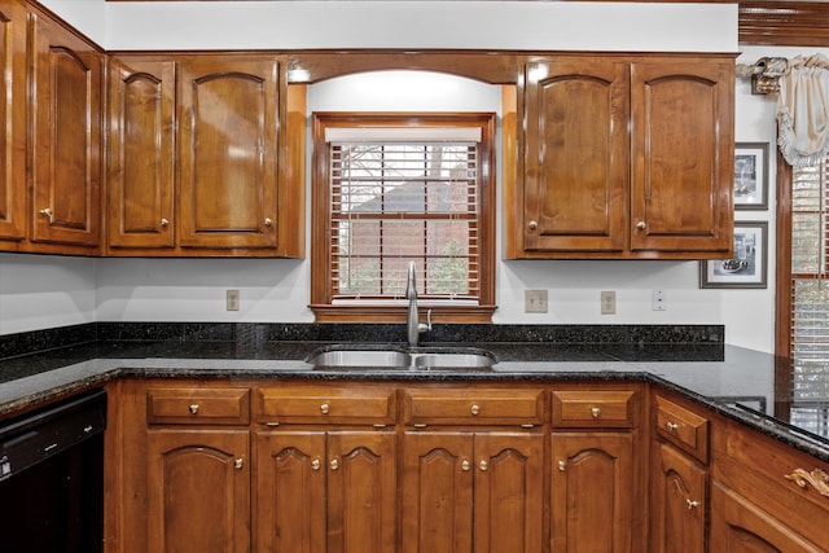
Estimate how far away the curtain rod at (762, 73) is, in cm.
247.3
